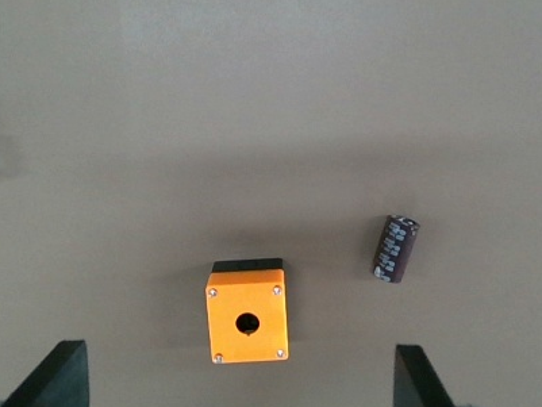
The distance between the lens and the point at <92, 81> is 49.3 cm.
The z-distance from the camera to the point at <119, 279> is 54.8 cm.
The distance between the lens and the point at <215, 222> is 53.1 cm.
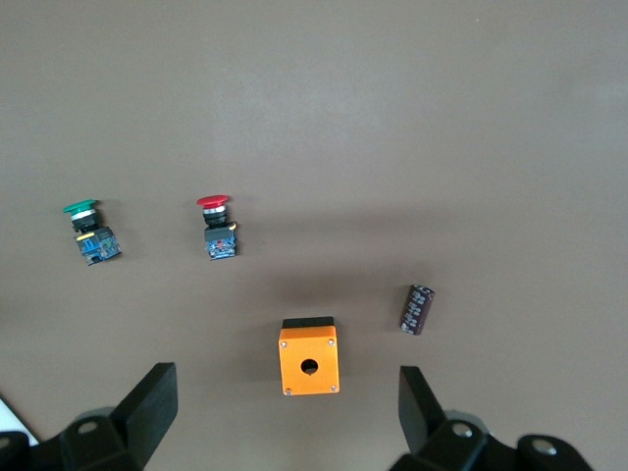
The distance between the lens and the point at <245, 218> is 50.0 cm.
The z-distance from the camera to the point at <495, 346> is 54.2 cm.
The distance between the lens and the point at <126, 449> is 10.7 cm.
